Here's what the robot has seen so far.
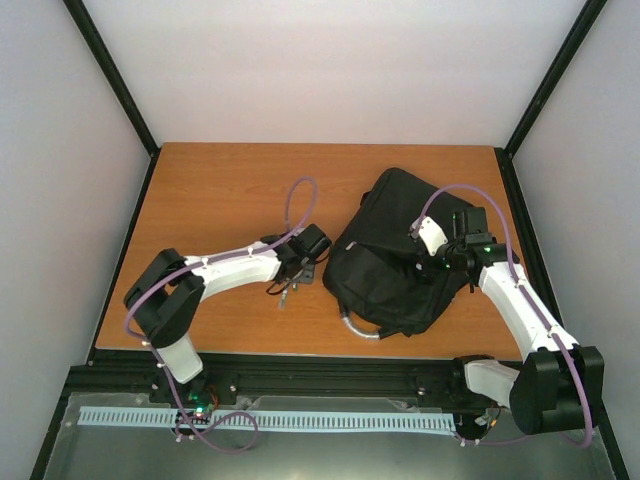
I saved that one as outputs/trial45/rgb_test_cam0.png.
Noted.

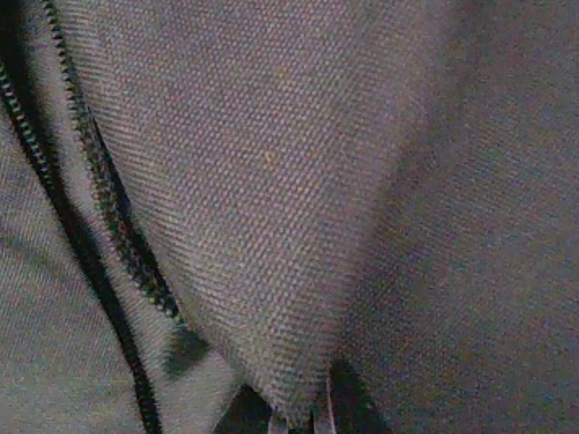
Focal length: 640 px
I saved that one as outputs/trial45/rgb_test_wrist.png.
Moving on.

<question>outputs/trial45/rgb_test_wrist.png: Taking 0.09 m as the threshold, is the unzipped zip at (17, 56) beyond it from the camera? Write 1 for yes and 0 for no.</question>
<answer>1</answer>
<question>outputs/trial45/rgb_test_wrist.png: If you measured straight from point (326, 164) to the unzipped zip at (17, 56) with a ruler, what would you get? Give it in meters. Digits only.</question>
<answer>0.084</answer>
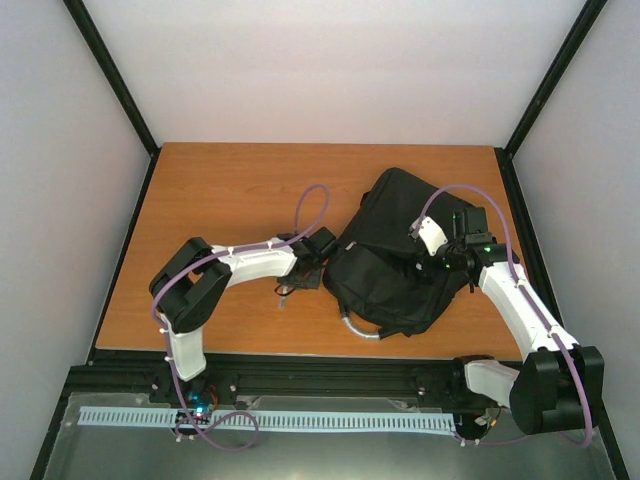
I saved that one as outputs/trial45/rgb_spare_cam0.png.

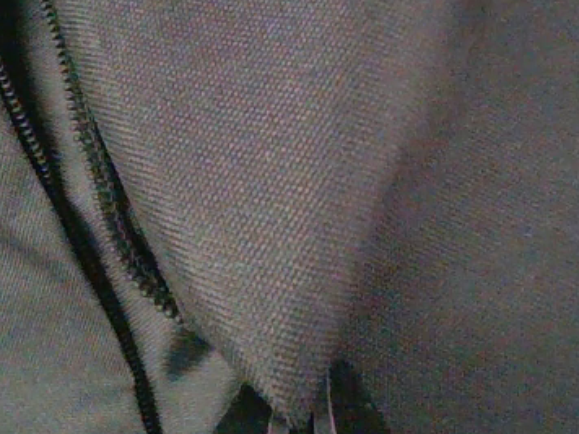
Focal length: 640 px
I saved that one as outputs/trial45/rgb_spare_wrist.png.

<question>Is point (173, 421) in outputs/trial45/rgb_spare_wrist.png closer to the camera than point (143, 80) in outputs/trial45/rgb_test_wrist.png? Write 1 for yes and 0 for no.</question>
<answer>0</answer>
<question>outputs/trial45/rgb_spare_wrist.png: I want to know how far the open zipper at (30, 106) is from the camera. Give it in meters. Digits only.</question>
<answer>0.142</answer>
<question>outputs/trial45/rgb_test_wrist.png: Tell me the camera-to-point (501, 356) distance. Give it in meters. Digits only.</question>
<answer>0.158</answer>
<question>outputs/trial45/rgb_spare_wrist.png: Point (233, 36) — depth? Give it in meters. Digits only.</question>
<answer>0.110</answer>
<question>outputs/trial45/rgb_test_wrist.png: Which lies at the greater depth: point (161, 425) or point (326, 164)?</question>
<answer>point (161, 425)</answer>
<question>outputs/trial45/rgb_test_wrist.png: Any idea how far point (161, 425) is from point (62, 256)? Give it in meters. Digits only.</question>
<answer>0.045</answer>
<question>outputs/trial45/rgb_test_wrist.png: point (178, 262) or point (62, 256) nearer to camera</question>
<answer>point (178, 262)</answer>
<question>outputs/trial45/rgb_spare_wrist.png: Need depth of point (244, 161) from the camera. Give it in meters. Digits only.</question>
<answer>0.101</answer>
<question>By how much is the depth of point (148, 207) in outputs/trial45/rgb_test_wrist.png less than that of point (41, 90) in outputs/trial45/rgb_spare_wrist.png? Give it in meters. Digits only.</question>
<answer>0.041</answer>
